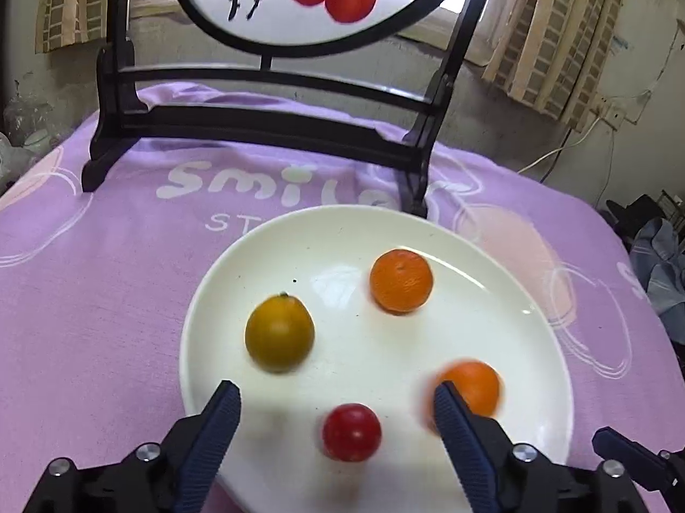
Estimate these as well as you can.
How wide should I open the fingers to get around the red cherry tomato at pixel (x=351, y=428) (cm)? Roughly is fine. About 3 cm.
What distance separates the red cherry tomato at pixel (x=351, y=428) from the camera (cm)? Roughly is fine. It's 15 cm away.
